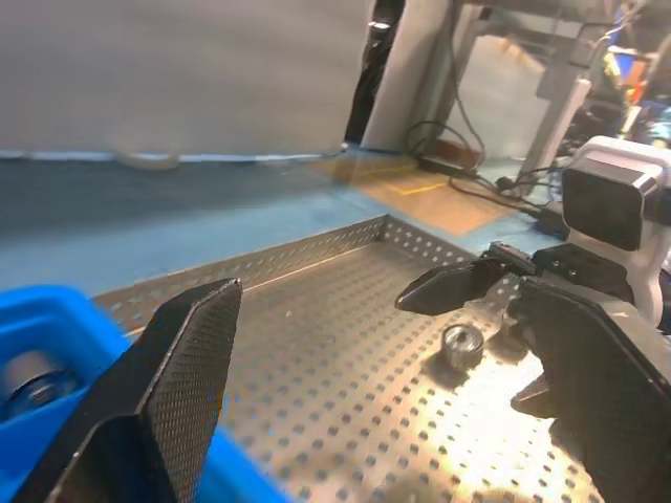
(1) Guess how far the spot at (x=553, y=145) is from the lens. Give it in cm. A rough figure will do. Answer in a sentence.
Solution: Seen from the camera, the spot at (x=553, y=145) lies at a depth of 94 cm.
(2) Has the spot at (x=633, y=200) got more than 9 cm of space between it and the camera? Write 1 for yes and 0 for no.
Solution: 1
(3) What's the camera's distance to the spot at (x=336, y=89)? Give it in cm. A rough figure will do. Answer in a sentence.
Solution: The distance from the camera to the spot at (x=336, y=89) is 84 cm.
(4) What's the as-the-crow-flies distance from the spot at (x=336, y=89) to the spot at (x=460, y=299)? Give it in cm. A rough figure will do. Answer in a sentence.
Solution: The direct distance between the spot at (x=336, y=89) and the spot at (x=460, y=299) works out to 71 cm.
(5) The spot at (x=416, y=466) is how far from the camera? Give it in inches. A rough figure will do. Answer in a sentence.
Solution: The spot at (x=416, y=466) has a depth from the camera of 10 in.
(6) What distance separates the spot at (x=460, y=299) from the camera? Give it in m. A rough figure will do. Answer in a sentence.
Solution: Looking through the camera, the spot at (x=460, y=299) is about 0.23 m away.
